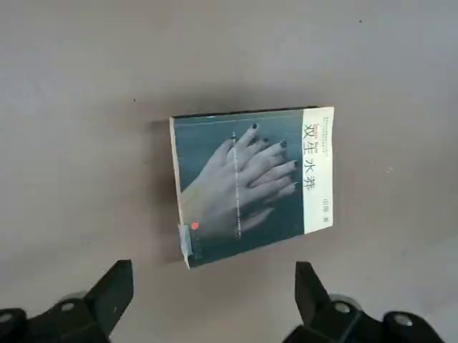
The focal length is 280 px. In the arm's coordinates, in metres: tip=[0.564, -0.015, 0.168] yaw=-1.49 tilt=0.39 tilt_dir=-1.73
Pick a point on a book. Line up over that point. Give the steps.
Book: pixel (253, 169)
Where the gripper would land: (167, 189)
Error right in the image ≈ 0.097 m
Error up in the image ≈ 0.019 m
Image right, in the arm's axes = (cos(yaw), sin(yaw)) = (cos(-1.49), sin(-1.49)) = (0.081, -0.997)
Image up, in the arm's axes = (-sin(yaw), cos(yaw)) = (0.997, 0.081)
Move = error right × image right + error up × image up = 0.097 × (0.081, -0.997) + 0.019 × (0.997, 0.081) = (0.027, -0.095) m
Target = tip + move = (0.564, -0.015) + (0.027, -0.095) = (0.591, -0.110) m
Length of the move = √(0.027² + (-0.095)²) = 0.099 m
Lined up before the move (within 0.02 m)? 0.099 ≥ 0.02, so no
